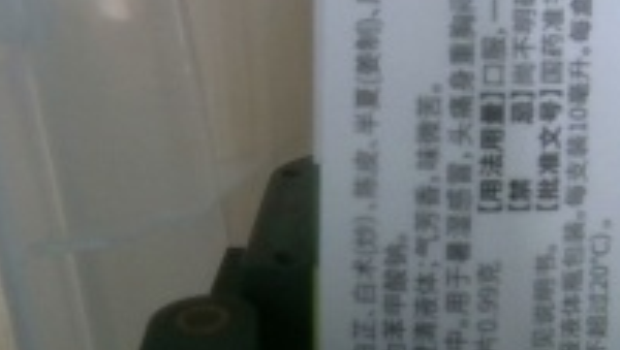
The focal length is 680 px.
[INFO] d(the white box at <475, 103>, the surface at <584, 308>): 23 mm
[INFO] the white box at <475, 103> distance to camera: 63 mm
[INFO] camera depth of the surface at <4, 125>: 183 mm
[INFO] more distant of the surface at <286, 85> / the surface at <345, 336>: the surface at <286, 85>
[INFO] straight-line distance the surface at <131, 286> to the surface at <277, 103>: 64 mm
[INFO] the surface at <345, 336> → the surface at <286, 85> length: 119 mm
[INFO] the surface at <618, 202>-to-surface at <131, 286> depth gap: 123 mm
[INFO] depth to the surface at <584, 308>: 66 mm
